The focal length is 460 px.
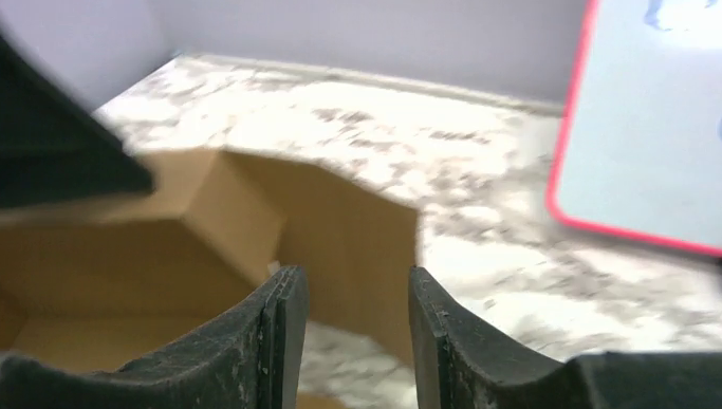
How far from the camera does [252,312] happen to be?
101mm

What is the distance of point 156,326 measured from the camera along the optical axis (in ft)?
1.300

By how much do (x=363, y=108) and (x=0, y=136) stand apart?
1.526 ft

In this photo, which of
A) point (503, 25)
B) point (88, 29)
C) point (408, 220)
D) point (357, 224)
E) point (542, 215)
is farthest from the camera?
point (88, 29)

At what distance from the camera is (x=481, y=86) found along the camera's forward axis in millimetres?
614

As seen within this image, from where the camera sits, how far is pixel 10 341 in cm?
40.0

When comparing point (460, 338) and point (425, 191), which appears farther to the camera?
point (425, 191)

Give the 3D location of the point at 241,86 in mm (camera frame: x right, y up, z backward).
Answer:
(-181, 179, -704)

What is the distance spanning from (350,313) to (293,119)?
33.9cm

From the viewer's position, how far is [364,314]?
1.115 ft

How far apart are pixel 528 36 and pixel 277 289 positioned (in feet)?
1.724

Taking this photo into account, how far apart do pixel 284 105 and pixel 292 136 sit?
0.081 meters

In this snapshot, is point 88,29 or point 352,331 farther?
point 88,29

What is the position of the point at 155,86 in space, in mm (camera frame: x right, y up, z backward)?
(-327, 188, -741)

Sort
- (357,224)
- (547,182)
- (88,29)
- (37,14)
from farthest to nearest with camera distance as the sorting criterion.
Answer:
(88,29) → (37,14) → (547,182) → (357,224)

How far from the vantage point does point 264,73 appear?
2.384ft

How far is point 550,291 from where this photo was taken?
0.373 m

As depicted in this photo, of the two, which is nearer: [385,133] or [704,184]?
[704,184]

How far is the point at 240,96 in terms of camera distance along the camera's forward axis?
67.9cm

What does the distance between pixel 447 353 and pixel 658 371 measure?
0.050 meters

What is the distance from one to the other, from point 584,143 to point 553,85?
20.3 cm

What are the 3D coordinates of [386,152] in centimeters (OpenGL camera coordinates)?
(3.0, 6.0, -53.8)

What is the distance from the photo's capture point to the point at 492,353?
76mm
